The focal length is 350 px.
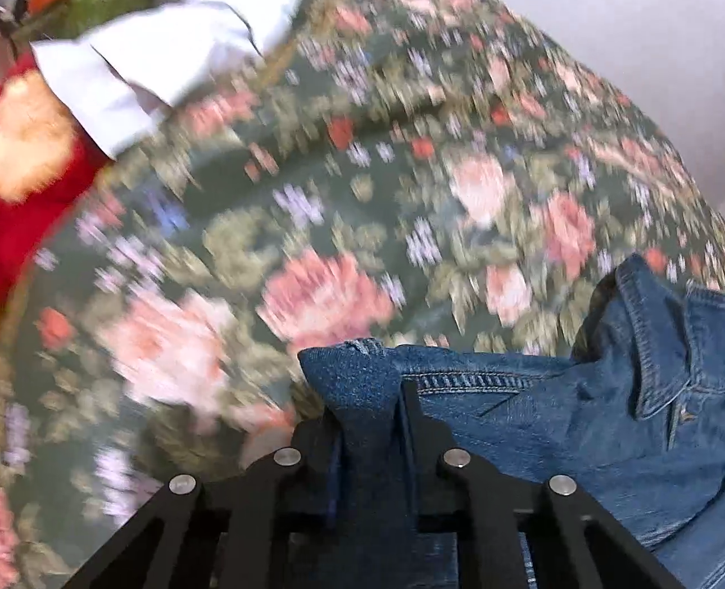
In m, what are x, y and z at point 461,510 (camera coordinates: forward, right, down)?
(0.063, 0.022, 0.047)

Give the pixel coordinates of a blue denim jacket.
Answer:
(653, 426)

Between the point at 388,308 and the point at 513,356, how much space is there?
0.072 meters

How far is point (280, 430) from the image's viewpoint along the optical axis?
128 millimetres

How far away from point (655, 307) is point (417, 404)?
0.632ft

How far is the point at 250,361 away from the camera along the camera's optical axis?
14.1 centimetres

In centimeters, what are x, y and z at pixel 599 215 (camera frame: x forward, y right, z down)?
(21.0, 17.7, -6.1)

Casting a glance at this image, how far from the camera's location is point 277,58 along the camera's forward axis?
24.9cm

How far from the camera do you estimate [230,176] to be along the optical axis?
0.170m

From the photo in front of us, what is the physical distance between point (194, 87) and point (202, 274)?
0.210 metres

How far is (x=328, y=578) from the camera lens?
7.8 centimetres

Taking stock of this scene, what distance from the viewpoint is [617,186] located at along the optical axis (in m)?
0.216

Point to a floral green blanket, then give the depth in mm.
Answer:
(316, 195), 193 mm

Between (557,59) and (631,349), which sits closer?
(631,349)

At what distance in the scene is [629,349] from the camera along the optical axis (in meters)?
0.164

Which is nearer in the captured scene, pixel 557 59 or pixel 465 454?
pixel 465 454

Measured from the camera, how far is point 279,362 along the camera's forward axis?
147 mm

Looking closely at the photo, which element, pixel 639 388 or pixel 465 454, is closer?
pixel 465 454

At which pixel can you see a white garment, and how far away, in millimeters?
(147, 66), 224 millimeters

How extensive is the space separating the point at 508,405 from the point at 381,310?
80 millimetres
